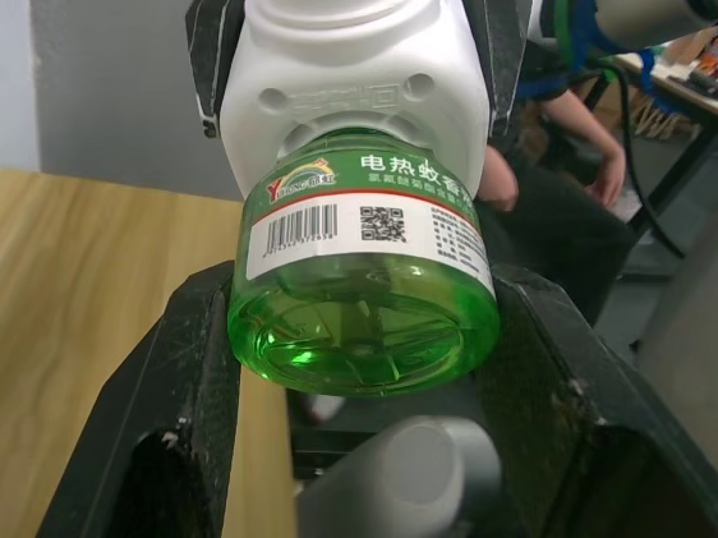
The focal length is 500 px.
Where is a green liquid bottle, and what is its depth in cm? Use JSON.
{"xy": [364, 288], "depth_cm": 6.5}
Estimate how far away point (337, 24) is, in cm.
8.3
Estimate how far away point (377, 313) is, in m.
0.070
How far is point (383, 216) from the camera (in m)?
0.069
